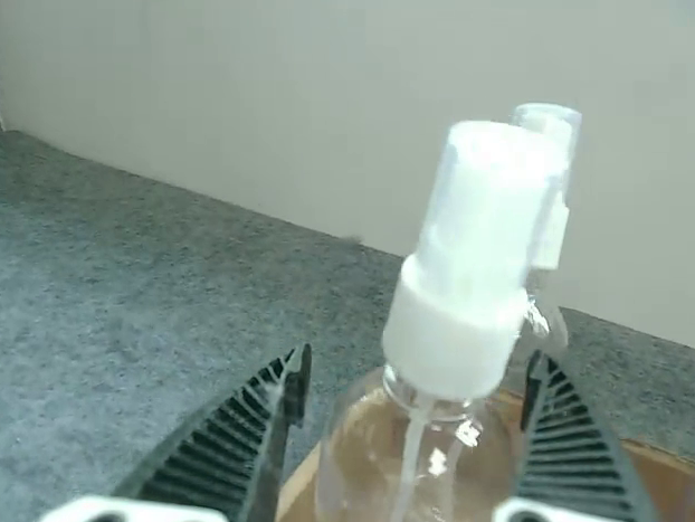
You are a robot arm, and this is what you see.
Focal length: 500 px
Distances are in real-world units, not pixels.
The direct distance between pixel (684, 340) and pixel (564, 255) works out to 8.6cm.
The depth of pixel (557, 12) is 27.6cm.
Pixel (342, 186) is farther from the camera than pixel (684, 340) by 8.1cm.
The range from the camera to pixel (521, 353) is 14.3cm.
